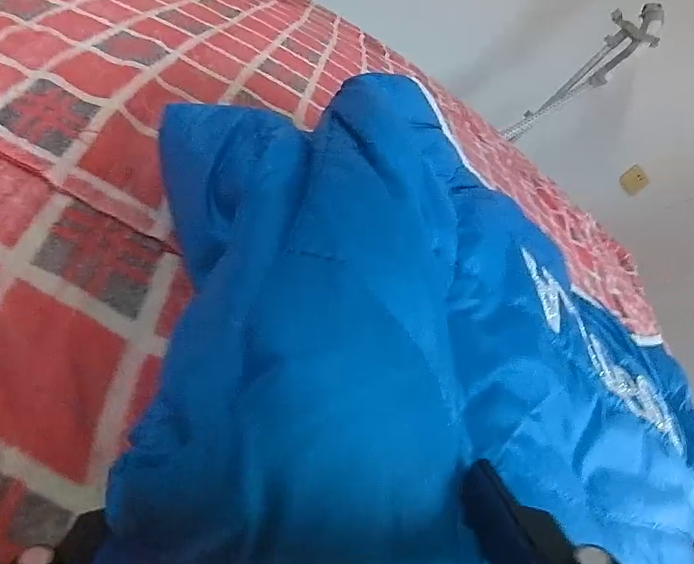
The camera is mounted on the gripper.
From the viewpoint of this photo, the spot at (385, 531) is 9.4 centimetres away.
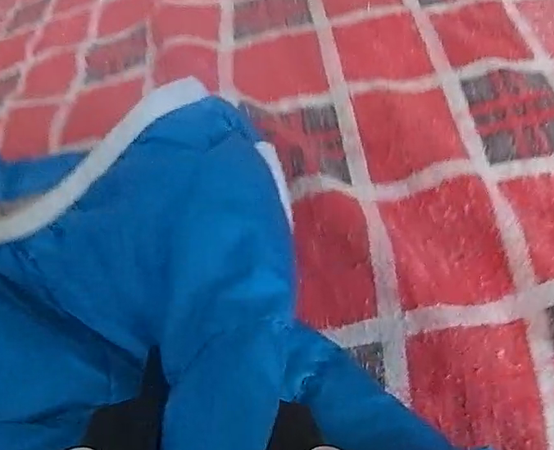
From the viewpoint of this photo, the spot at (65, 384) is 14.3 centimetres away.
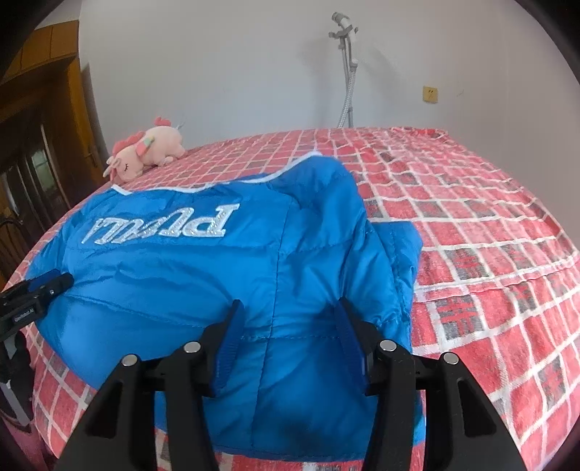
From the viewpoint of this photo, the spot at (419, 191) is 28.3 centimetres away.
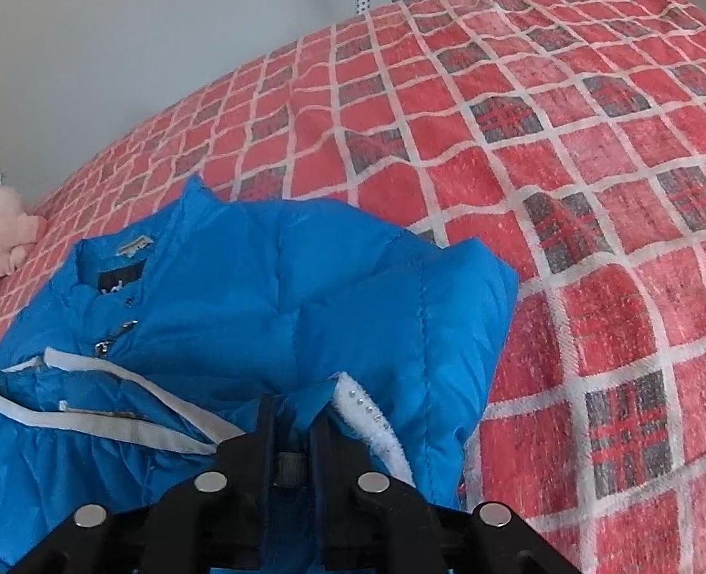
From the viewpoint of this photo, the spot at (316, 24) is 67.4 centimetres away.
